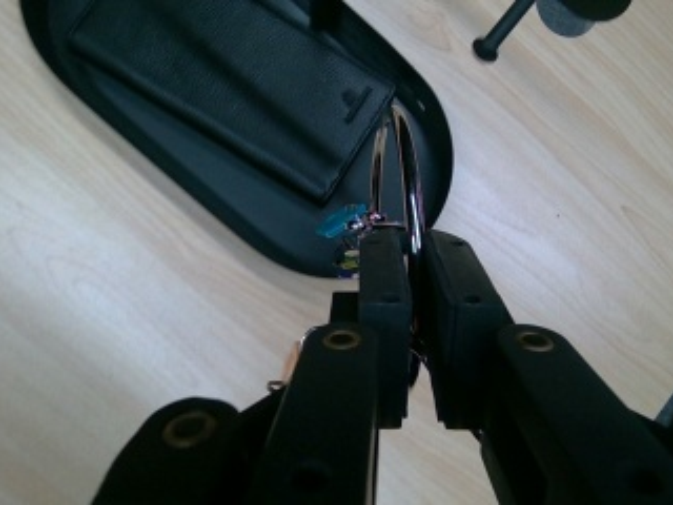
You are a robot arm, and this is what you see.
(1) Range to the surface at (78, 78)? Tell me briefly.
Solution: Estimated at 30.7 centimetres.
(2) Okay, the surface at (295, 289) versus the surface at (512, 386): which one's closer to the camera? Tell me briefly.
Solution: Going with the surface at (512, 386).
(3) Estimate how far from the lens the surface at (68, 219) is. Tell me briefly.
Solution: Approximately 30.9 centimetres.
